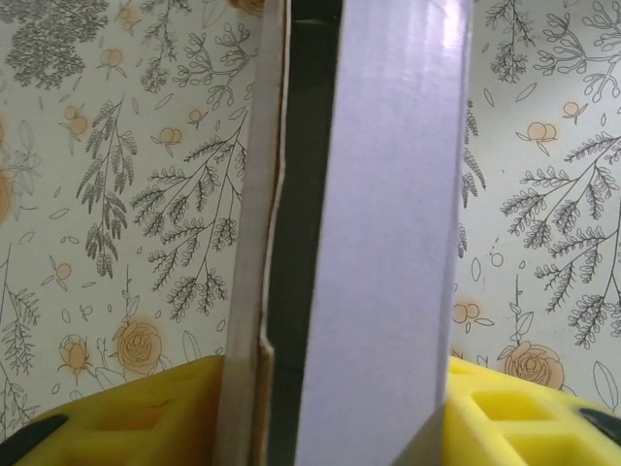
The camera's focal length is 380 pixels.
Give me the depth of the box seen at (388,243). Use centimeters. ~6.9 cm
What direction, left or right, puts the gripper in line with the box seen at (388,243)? right
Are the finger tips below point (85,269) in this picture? yes
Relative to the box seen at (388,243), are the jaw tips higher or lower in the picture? lower
